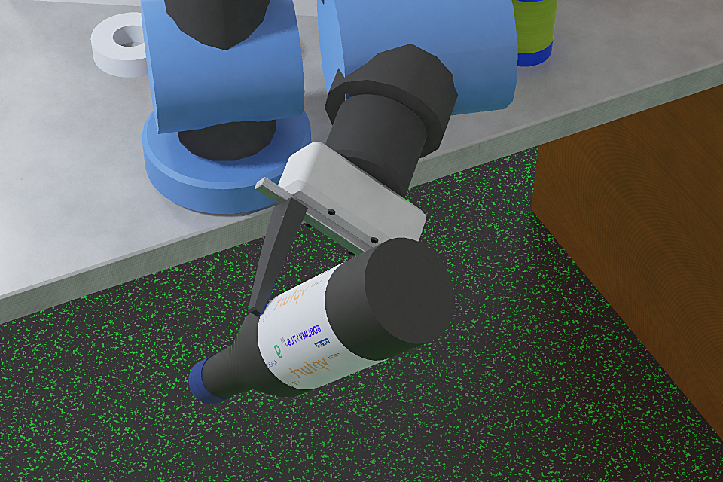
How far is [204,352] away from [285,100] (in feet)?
4.076

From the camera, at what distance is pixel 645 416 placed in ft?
7.808

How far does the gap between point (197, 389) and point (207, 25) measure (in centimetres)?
31.1

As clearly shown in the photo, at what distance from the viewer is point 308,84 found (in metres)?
1.440

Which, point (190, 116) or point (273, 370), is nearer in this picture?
point (273, 370)

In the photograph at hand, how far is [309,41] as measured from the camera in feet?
4.871

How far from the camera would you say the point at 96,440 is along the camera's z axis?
2.342 meters

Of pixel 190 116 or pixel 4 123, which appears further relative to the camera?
pixel 4 123

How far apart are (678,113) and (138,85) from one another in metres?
0.971

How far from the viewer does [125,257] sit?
50.61 inches

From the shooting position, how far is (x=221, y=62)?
1.240 meters

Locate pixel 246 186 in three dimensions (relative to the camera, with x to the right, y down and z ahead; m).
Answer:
(-0.091, -0.043, 1.297)

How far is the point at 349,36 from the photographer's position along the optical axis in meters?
1.041

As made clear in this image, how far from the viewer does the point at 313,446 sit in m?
2.336

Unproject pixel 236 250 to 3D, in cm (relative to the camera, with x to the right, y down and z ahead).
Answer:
(-20.2, 1.5, 262.4)

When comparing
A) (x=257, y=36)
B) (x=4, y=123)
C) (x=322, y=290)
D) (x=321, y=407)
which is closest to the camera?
(x=322, y=290)

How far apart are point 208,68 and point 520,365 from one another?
130.2 centimetres

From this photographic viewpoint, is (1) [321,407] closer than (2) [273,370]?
No

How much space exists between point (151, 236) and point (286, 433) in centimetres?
109.2

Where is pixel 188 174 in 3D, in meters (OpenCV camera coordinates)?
(-0.138, -0.053, 1.302)

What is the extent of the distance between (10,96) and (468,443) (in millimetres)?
1107

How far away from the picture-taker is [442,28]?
105.0cm

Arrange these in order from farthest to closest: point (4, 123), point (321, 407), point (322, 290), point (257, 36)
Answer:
point (321, 407), point (4, 123), point (257, 36), point (322, 290)
